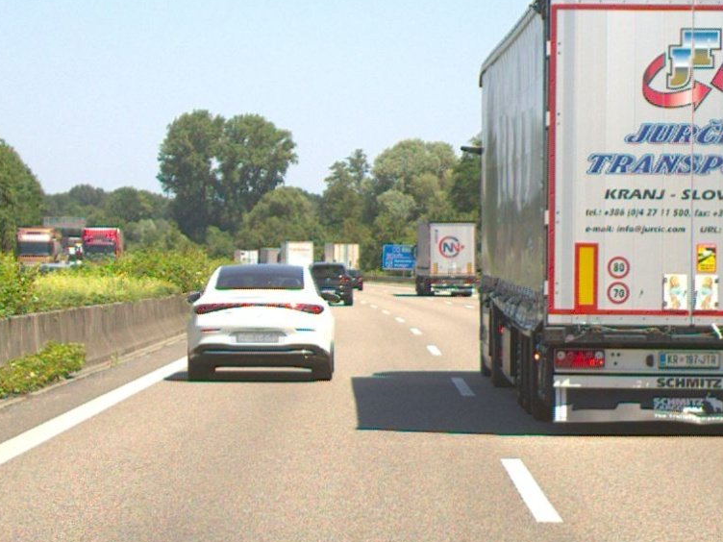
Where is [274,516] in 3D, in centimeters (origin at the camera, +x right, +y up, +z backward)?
(-52, -146, -1975)

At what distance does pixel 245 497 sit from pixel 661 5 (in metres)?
7.94

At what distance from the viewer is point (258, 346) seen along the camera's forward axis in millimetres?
38798

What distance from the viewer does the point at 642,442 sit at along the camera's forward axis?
2759 cm

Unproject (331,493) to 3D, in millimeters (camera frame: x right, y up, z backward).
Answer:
(-202, -1458, -21673)

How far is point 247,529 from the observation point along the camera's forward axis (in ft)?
61.6

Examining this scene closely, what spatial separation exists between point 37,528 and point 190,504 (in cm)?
207

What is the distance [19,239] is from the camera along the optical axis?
38180 mm

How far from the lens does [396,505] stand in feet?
67.4

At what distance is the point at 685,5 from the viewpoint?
2712cm

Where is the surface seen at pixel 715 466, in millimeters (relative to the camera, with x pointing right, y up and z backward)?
(2645, -1453, -24616)

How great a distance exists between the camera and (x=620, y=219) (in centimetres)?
2726

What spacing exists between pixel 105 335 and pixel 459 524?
28.1 meters

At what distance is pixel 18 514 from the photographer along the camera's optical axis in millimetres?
19634

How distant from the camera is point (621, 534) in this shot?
723 inches

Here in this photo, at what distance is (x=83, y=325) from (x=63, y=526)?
25049 mm

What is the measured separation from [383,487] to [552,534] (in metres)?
3.81
